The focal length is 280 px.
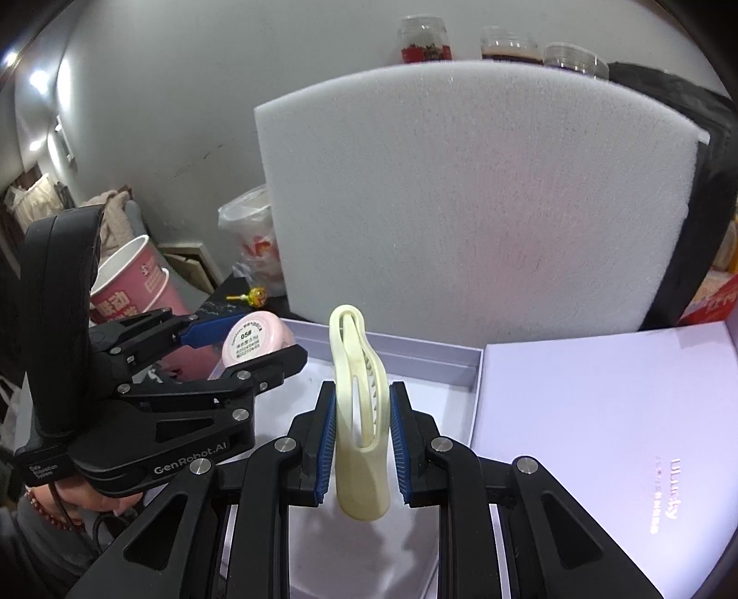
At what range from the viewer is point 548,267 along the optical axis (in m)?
0.15

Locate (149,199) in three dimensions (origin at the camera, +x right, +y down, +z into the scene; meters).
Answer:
(-0.787, -0.424, 0.759)

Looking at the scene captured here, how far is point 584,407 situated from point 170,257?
1.24 meters

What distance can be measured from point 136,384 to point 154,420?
28mm

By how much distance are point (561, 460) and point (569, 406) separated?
34 millimetres

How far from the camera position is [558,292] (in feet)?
0.50

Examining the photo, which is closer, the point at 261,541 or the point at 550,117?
the point at 261,541

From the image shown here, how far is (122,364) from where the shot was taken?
11.3 cm

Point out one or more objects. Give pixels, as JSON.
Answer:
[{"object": "lilac lid", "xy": [609, 414]}]

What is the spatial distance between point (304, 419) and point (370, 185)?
0.530 ft

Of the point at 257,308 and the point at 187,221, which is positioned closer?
the point at 257,308

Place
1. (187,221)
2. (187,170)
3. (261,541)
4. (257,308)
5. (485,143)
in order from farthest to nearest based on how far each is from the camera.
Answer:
(187,221) → (187,170) → (257,308) → (485,143) → (261,541)

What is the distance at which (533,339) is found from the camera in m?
0.18

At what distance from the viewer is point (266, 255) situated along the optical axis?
1.079 ft

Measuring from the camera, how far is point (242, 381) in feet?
0.40

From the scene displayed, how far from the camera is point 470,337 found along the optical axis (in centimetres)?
21.6

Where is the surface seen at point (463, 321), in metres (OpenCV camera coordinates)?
(0.077, 0.006, 0.212)

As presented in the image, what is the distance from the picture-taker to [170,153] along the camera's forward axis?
0.55 metres
